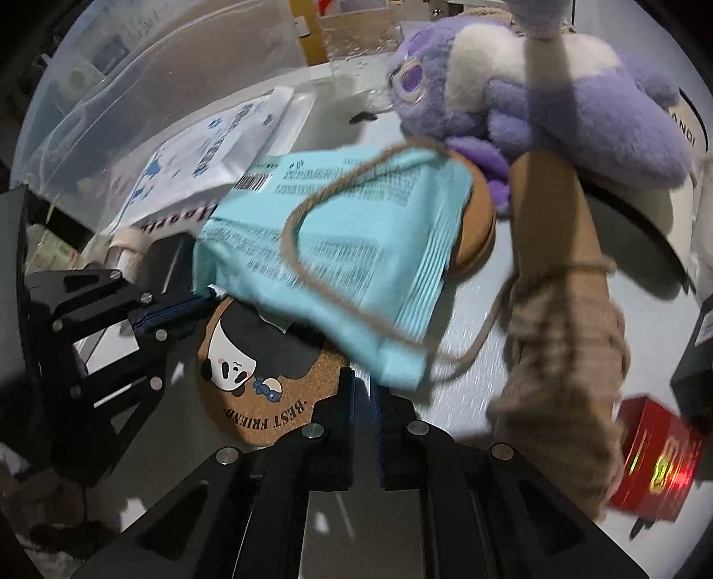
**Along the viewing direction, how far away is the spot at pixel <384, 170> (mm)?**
109

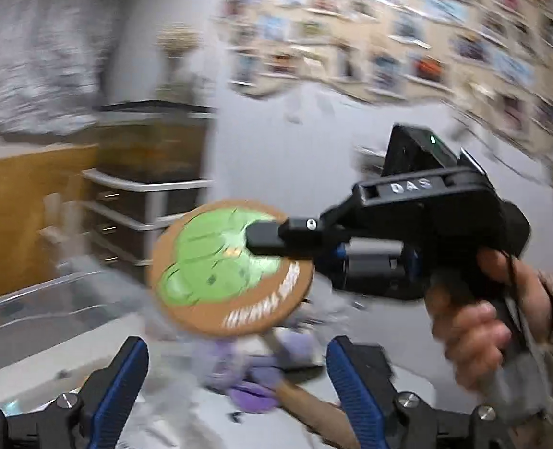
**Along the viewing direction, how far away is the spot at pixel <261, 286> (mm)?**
160

